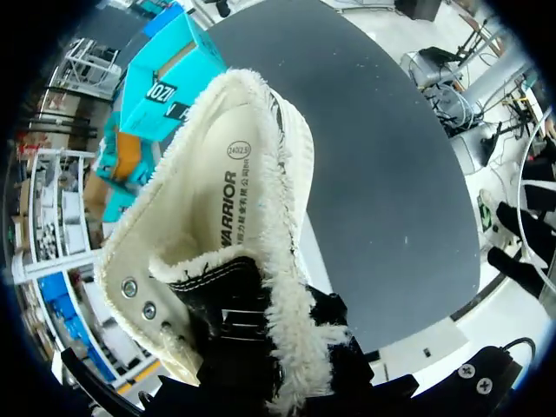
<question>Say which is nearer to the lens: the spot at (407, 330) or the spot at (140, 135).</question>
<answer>The spot at (407, 330)</answer>
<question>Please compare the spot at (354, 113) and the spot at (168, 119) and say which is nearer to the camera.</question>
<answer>The spot at (354, 113)</answer>
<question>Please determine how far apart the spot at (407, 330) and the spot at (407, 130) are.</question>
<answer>45.1 cm</answer>
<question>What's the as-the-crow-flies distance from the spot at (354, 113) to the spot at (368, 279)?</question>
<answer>33.1 cm</answer>
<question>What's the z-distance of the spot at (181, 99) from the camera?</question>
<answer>33.0 cm</answer>
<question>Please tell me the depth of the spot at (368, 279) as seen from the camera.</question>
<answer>32.2 cm</answer>
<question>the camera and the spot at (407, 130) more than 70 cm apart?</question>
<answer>No</answer>
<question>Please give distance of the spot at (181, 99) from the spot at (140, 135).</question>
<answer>15.4 cm</answer>
